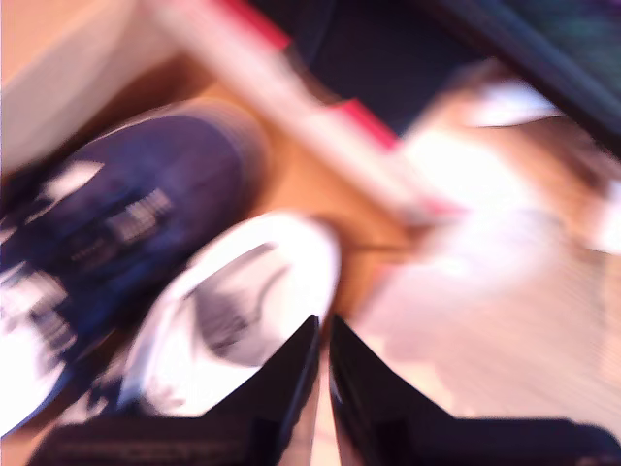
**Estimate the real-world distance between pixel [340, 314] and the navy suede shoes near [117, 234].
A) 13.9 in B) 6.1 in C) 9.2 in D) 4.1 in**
B

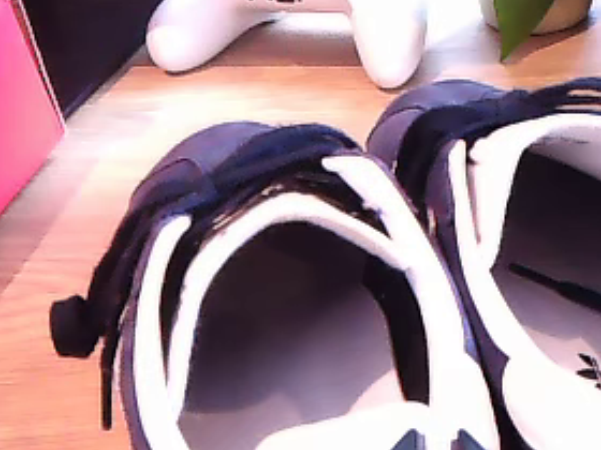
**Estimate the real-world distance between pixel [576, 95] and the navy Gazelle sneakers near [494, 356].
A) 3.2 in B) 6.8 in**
A

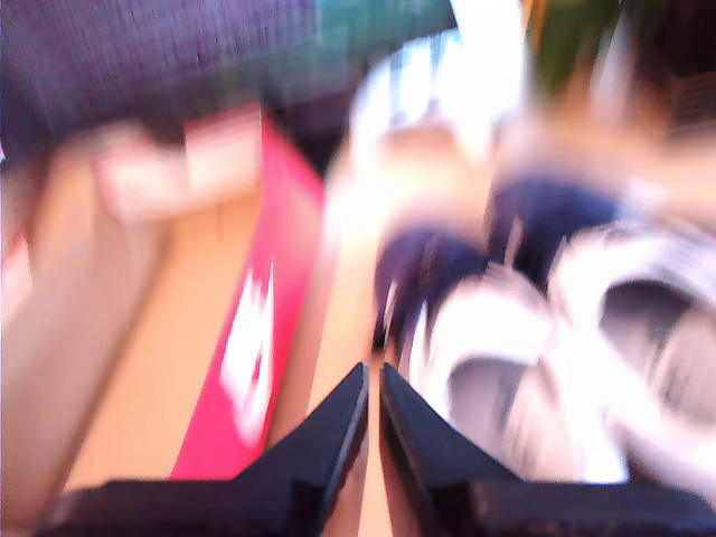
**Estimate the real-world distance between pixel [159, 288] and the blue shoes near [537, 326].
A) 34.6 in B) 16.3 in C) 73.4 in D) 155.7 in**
B

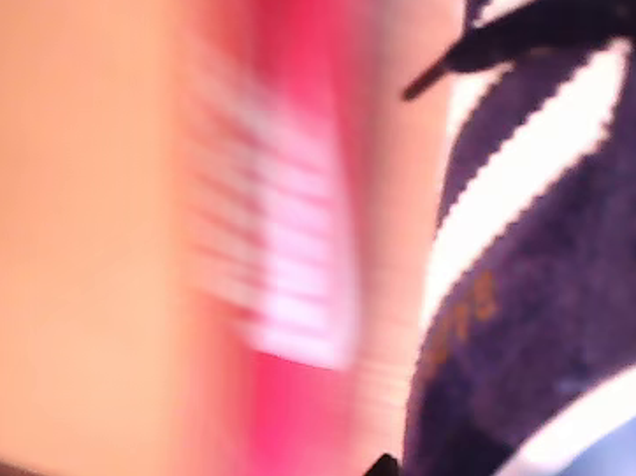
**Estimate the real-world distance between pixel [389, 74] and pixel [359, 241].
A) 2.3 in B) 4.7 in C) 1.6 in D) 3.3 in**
A

